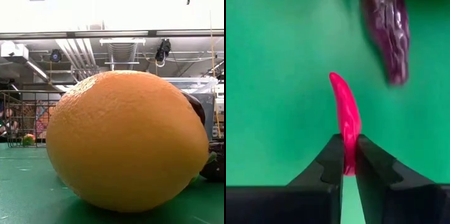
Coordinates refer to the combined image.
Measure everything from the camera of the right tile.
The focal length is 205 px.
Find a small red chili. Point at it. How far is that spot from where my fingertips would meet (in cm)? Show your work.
Where the fingertips would meet: pixel (353, 146), depth ≈ 10.9 cm
Small red chili: pixel (345, 115), depth ≈ 10.2 cm
Forward = object depth - fingertip depth = 10.2 - 10.9 = -0.7 cm
Right of the fingertips ≈ -0.5 cm
Down from the fingertips ≈ -1.7 cm
Straight-line distance = √(forward² + right² + down²) = √((-0.7)² + (-0.5)² + (-1.7)²) = 1.9 cm
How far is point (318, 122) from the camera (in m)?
0.133
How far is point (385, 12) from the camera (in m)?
0.104
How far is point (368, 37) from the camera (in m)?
0.127
